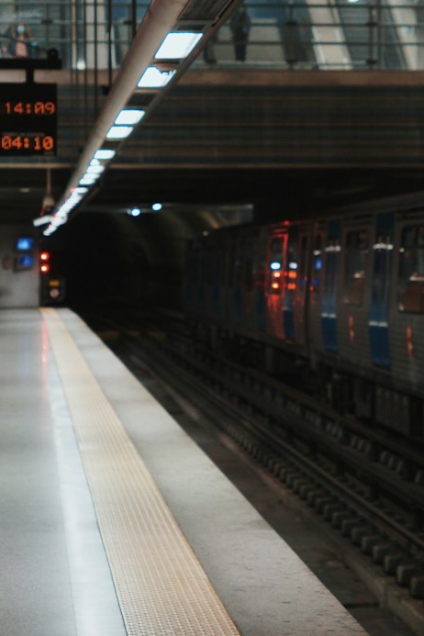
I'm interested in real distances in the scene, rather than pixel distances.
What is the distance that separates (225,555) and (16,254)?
3476 cm

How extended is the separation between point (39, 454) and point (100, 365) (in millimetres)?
8903

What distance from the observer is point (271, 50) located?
2036cm

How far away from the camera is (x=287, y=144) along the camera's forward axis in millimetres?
20222

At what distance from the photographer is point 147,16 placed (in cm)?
678

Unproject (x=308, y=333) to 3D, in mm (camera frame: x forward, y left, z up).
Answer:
(19151, -1339, -214)

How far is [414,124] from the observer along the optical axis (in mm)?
20237

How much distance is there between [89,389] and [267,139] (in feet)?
18.3

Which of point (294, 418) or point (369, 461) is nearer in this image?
point (369, 461)

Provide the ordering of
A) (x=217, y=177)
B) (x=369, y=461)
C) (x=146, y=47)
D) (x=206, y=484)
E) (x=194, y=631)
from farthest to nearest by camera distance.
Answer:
1. (x=217, y=177)
2. (x=369, y=461)
3. (x=206, y=484)
4. (x=146, y=47)
5. (x=194, y=631)

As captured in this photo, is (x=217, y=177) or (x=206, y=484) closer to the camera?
(x=206, y=484)

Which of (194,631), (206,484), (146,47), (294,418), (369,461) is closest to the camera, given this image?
(194,631)

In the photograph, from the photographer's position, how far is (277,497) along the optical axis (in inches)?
546

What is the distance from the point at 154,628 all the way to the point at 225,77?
48.6 feet

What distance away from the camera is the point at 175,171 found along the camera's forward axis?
819 inches

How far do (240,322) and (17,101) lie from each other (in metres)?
14.1

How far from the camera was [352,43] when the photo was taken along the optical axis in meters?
20.4

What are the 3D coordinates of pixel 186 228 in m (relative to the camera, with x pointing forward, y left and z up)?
(47.94, 0.88, 3.12)

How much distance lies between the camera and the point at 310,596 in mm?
7284

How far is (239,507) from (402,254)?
5046 mm

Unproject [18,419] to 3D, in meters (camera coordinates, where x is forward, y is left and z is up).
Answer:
(13.94, 1.90, -0.99)

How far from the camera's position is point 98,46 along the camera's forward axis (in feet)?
69.6

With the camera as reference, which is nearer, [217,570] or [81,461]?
[217,570]
